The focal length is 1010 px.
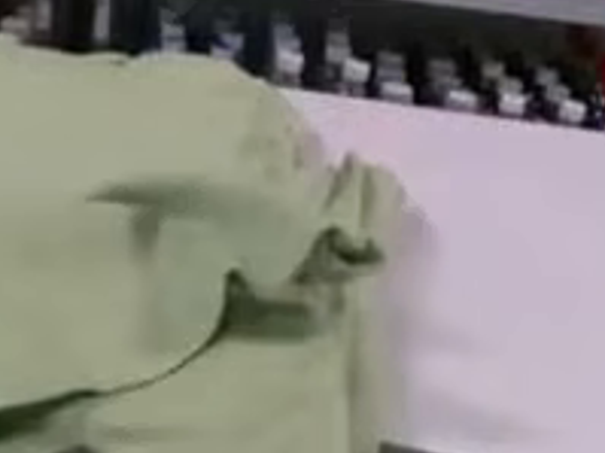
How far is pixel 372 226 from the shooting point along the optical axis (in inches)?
13.88

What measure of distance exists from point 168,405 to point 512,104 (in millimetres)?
1065

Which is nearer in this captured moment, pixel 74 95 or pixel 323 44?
pixel 74 95

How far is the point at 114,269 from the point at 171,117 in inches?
4.97

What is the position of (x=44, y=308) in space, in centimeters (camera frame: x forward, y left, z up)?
(28.7, 7.6, -2.4)

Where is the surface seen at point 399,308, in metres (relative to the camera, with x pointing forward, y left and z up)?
(0.326, -0.030, -0.027)

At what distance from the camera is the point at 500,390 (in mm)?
296

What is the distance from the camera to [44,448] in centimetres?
24.0

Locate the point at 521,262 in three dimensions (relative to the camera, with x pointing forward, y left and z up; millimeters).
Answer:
(367, -77, -13)

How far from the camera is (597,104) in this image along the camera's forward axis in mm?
1290

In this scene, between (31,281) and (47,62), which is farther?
(47,62)

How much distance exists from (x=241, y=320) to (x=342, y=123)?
0.602 ft

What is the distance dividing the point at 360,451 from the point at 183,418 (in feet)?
0.151

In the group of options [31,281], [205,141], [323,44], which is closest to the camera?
[31,281]

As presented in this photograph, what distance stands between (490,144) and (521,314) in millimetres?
147

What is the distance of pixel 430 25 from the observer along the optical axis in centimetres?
145.2

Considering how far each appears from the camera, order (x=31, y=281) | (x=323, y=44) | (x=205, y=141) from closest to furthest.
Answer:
1. (x=31, y=281)
2. (x=205, y=141)
3. (x=323, y=44)

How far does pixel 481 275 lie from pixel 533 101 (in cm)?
101.6

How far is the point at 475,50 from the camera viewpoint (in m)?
1.442

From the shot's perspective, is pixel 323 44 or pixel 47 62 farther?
pixel 323 44

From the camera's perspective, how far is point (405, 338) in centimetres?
31.2

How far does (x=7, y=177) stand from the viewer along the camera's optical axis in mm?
352

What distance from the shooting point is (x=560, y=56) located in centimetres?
144.6
